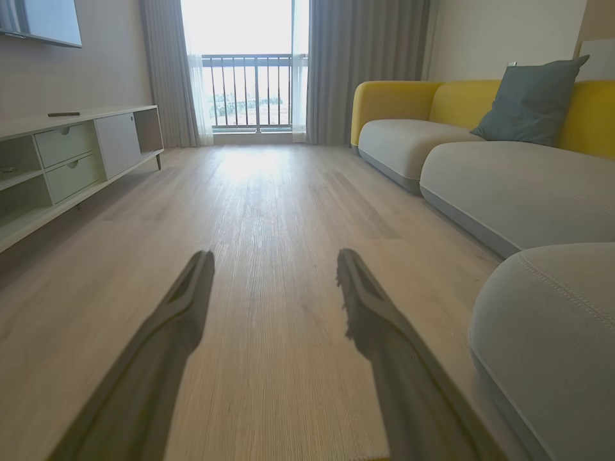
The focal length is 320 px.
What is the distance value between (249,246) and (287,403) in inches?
28.86

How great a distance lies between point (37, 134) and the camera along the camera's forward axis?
106.4 cm

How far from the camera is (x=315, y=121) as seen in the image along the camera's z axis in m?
3.442

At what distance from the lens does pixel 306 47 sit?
3219 millimetres

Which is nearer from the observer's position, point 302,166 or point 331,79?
point 302,166

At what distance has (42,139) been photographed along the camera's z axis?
1092mm

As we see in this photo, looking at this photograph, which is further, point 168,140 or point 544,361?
point 168,140

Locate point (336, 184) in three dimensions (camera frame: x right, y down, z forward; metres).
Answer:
(0.185, -0.304, 2.104)

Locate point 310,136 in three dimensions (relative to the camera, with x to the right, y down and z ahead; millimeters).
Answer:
(27, -1046, 3495)

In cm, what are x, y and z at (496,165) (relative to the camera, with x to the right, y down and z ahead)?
(71.3, -24.7, 122.6)

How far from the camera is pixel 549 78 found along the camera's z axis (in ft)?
4.886

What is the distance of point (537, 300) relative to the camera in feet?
1.739

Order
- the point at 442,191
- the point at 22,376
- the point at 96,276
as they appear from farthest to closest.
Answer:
the point at 442,191 > the point at 96,276 > the point at 22,376

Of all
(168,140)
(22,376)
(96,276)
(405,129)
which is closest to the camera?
(22,376)

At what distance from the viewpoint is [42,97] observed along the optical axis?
4.939ft

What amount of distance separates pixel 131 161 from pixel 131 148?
0.241ft

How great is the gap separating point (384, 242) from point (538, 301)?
32.50 inches

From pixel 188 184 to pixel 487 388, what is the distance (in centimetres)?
195.5

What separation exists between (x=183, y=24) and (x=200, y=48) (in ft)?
1.012

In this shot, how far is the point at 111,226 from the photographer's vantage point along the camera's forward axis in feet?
4.747

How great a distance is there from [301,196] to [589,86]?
1.434m

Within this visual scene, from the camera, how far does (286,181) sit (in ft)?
7.086

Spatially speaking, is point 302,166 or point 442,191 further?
point 302,166
